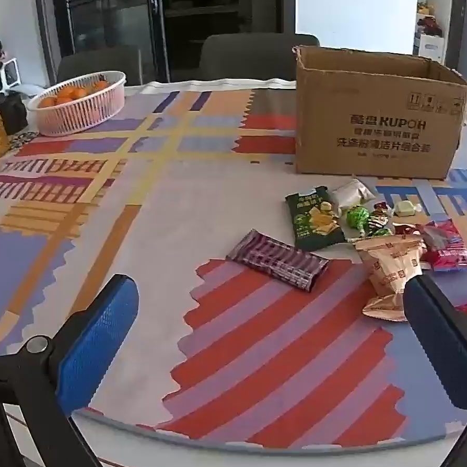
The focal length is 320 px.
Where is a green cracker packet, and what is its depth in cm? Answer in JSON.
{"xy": [316, 228], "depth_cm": 34.3}
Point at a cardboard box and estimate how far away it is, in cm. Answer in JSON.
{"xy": [380, 114], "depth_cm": 38.5}
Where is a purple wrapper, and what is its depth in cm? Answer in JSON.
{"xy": [258, 251], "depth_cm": 32.4}
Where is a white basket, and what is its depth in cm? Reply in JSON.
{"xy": [86, 112], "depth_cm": 59.4}
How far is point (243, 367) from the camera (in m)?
0.23
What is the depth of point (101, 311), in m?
0.08
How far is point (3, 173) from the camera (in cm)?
47.8
